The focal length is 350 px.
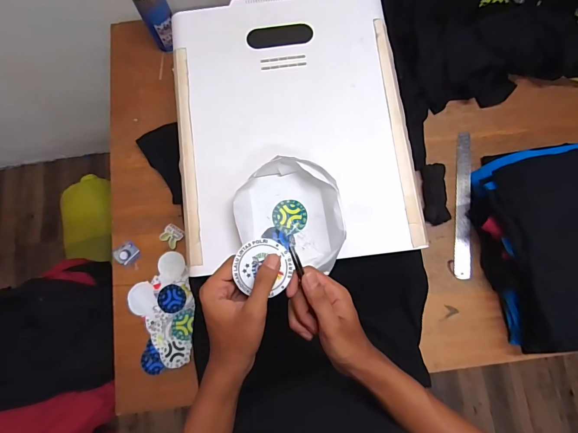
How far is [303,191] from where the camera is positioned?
1.890ft

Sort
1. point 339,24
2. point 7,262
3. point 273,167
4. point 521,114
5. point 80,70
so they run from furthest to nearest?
point 80,70, point 7,262, point 521,114, point 339,24, point 273,167

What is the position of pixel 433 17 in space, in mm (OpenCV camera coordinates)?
(304, -419, 725)

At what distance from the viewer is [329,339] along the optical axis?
1.196ft

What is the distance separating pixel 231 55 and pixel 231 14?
0.085 m

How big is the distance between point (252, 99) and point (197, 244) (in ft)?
0.896

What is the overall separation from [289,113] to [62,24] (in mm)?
1699

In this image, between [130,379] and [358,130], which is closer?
[358,130]

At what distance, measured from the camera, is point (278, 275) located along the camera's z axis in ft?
1.250

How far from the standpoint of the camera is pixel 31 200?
1592 millimetres

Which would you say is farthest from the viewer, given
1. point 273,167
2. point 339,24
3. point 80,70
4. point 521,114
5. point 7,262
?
point 80,70

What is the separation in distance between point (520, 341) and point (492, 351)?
2.07 inches

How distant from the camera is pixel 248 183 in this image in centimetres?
57.7

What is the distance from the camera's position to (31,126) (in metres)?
1.708

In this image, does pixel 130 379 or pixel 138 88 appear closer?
pixel 130 379

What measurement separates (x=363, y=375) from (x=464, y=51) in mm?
670

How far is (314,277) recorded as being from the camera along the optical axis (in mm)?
373

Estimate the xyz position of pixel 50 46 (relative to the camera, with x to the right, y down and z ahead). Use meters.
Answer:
(-1.152, -0.820, 1.665)

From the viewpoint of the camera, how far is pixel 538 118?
2.562ft

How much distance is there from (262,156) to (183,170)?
140 millimetres

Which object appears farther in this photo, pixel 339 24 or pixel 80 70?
pixel 80 70

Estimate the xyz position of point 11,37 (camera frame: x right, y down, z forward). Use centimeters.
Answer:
(-124.2, -80.4, 154.5)

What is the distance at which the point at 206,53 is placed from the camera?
63.7cm
